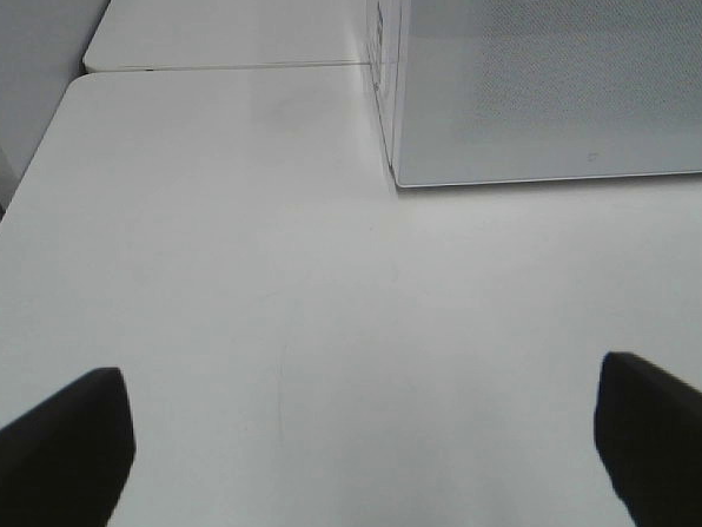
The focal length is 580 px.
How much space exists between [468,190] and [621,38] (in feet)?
0.59

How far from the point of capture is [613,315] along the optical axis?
0.45 metres

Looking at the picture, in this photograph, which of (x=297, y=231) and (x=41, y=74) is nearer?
(x=297, y=231)

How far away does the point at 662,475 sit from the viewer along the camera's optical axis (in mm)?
99

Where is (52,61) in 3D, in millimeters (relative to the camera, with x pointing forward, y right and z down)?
(637, -326, -220)

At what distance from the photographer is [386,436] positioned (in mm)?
386

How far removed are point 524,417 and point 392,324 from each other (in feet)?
0.38

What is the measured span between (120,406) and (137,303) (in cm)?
36.8

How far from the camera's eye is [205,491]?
0.36 metres

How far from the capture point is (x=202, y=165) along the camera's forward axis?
0.58 m

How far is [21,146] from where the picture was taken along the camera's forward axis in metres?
0.57

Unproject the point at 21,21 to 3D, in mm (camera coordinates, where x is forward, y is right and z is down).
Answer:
(573, -323, -238)

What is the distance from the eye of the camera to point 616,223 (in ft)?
1.71

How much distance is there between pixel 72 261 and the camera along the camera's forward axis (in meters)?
0.49

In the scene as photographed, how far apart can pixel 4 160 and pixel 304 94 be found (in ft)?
1.02

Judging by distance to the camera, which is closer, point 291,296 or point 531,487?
point 531,487

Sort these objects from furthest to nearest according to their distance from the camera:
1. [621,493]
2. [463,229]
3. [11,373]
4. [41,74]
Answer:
[41,74] → [463,229] → [11,373] → [621,493]

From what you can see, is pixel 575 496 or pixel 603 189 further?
pixel 603 189

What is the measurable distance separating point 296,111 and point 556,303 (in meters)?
0.35

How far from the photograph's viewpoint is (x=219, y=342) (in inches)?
17.23

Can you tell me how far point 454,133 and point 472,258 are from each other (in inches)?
4.29

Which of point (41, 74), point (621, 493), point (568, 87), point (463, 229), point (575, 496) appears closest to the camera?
point (621, 493)

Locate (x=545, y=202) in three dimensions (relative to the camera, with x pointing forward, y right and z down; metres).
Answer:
(0.540, 0.182, -0.057)
